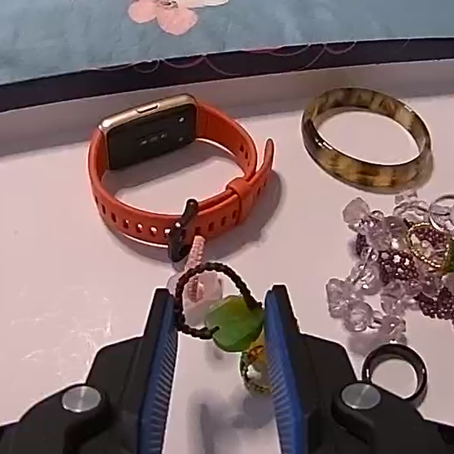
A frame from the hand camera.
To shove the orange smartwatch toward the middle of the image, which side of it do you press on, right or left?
left

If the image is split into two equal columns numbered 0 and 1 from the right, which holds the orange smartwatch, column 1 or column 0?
column 1

